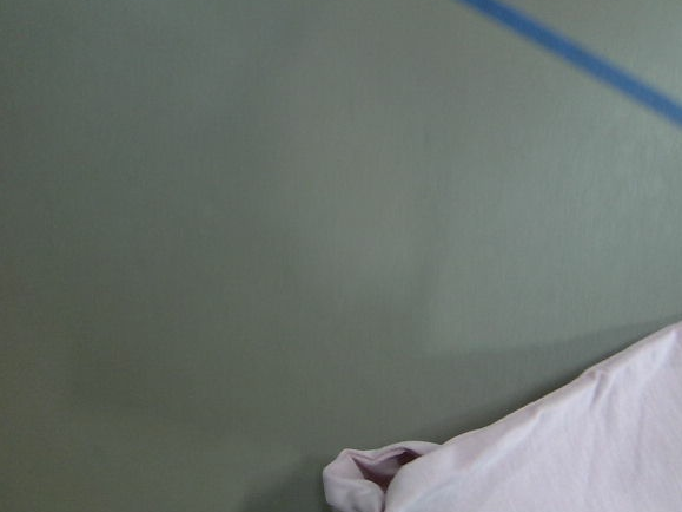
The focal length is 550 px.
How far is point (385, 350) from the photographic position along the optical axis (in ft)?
0.684

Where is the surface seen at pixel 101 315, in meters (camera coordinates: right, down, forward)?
(-0.089, 0.022, 0.203)

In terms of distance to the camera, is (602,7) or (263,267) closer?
(263,267)

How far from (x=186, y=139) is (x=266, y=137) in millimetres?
32

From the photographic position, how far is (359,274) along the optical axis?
21.3cm

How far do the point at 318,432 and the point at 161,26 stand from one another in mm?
175

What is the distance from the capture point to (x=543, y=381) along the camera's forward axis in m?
0.210

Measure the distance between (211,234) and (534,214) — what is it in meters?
0.129

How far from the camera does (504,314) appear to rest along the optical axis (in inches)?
8.42

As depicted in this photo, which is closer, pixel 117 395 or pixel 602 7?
pixel 117 395

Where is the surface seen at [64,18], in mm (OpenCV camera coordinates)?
(-114, -98, 225)

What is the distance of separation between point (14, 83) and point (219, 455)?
0.167m

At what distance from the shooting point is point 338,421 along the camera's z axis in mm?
202

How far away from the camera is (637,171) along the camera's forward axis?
0.752ft

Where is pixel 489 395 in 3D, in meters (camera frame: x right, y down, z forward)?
(0.056, 0.053, 0.208)

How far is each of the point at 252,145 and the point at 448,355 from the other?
0.113 metres

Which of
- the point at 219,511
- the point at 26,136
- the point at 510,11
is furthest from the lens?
the point at 510,11

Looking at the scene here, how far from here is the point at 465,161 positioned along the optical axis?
0.224m

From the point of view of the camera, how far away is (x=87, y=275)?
0.206 m

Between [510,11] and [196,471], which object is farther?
[510,11]

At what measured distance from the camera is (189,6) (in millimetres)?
231

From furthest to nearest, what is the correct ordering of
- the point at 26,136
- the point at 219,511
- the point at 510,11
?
the point at 510,11 > the point at 26,136 > the point at 219,511

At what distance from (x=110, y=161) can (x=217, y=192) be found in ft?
0.143
